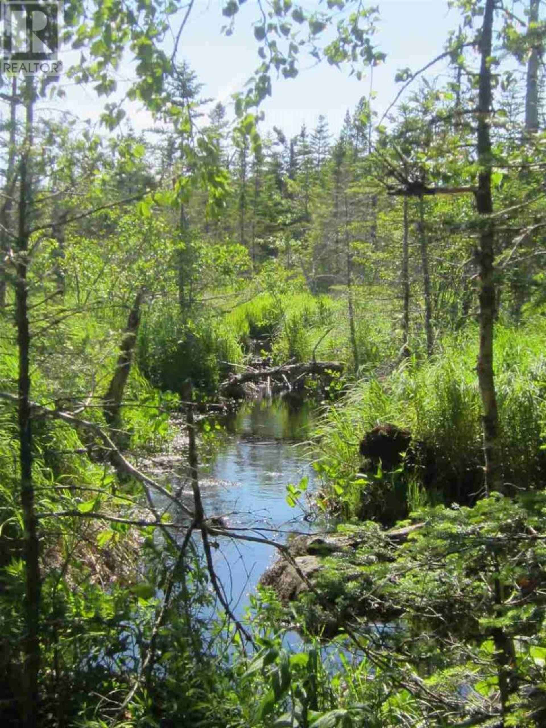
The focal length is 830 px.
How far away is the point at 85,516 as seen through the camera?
3.40 m

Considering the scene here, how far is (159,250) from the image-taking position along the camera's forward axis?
12523 millimetres

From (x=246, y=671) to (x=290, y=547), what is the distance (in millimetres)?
3479

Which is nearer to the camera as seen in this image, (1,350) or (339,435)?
(1,350)

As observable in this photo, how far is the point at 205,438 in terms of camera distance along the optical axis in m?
7.96

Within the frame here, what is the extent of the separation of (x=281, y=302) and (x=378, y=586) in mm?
16372

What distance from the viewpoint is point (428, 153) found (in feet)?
10.9

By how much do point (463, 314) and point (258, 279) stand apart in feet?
36.2

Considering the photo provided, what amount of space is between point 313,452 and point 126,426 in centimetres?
291

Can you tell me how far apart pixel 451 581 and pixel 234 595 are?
3056 mm

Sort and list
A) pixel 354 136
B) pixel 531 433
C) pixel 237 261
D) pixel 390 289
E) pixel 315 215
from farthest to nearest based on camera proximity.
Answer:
1. pixel 315 215
2. pixel 237 261
3. pixel 390 289
4. pixel 531 433
5. pixel 354 136

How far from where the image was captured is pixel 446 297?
1150cm

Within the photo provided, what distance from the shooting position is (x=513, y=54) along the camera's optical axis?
9.86ft

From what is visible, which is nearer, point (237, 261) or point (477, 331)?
point (477, 331)

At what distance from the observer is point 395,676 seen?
2945mm

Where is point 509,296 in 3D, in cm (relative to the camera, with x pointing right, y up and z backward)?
(104, 29, -363)

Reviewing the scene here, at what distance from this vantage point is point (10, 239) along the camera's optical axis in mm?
3010

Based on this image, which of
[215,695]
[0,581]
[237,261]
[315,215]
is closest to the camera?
[215,695]

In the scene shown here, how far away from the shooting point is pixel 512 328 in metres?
8.73

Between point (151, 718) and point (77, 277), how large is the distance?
196 centimetres

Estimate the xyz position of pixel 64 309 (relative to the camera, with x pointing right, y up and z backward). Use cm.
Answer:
(-79, 21, -313)

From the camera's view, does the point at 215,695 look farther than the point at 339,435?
No

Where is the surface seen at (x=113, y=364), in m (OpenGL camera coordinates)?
(-1.36, 0.00, -7.05)
